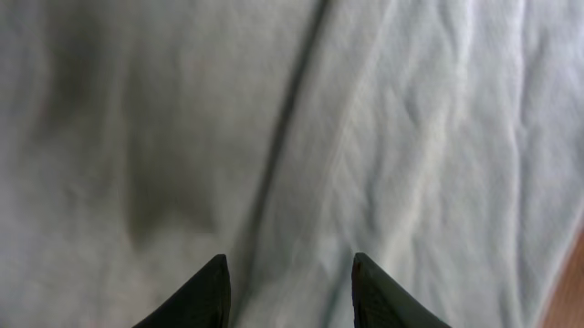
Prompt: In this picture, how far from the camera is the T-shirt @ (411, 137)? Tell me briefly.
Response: That's 10.5 centimetres.

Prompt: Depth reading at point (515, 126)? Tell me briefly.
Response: It's roughly 10.5 centimetres from the lens.

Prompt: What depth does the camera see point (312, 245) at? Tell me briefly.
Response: About 11.0 centimetres from the camera.

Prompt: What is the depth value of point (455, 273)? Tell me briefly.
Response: 11.1 centimetres from the camera.

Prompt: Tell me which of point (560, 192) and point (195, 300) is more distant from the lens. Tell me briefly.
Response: That would be point (560, 192).

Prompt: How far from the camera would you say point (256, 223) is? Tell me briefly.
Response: Looks like 10.9 centimetres.

